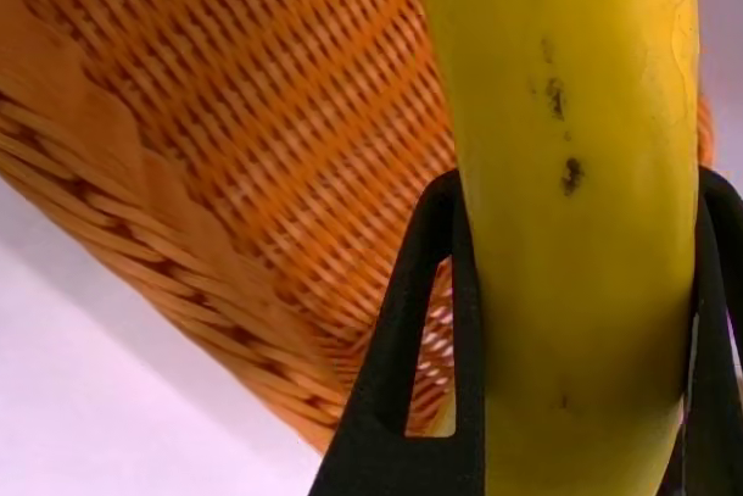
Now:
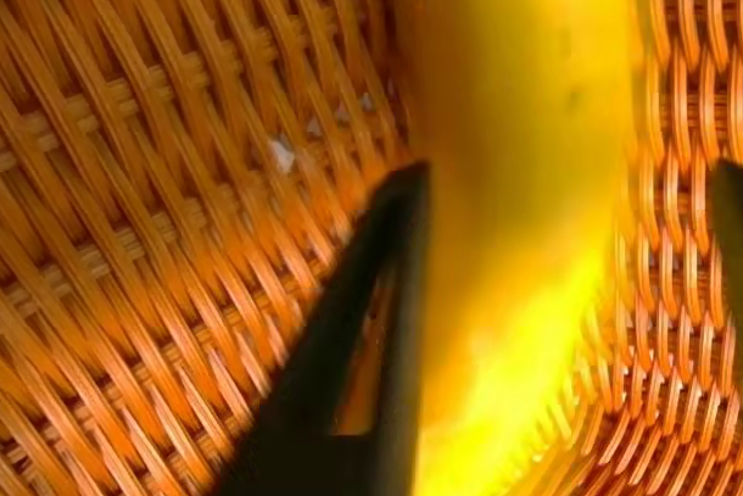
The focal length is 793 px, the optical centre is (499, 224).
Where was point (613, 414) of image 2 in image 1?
hidden
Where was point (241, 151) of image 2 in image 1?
out of view
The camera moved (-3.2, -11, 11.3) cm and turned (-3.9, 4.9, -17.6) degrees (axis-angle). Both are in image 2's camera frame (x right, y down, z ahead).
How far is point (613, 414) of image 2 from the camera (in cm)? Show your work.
Same point in image 1: hidden, so can't triangulate
Estimated depth ≈ 23.3 cm
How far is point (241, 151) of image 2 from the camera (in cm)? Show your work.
Same point in image 1: out of view, so can't triangulate
Estimated depth ≈ 13.2 cm
